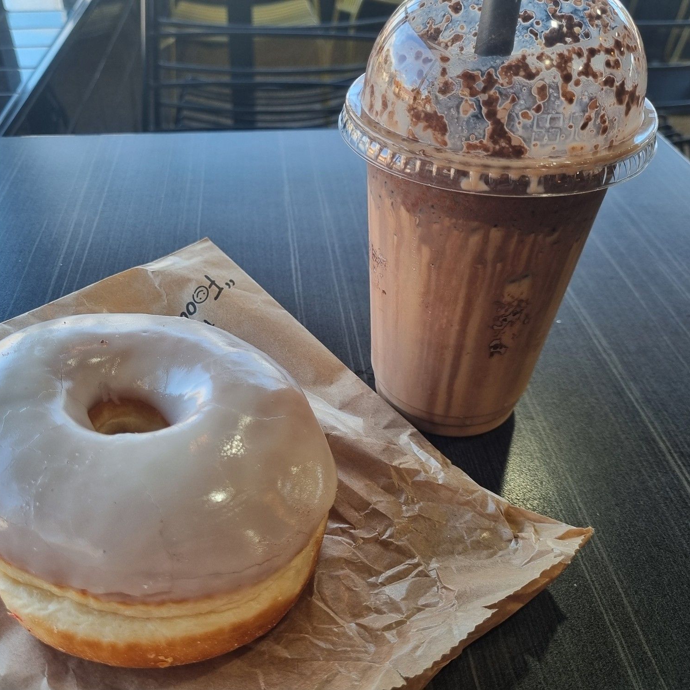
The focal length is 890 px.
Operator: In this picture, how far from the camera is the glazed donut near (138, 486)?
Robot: Roughly 24.7 cm.
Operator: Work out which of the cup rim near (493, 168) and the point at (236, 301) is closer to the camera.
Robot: The cup rim near (493, 168) is the nearer one.
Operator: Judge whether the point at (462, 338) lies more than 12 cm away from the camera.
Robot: Yes.
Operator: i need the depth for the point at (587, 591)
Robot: Maybe 28.2 cm.
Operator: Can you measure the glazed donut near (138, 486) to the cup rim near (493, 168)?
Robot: ~13.3 cm
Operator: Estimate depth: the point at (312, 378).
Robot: 34.7 cm.
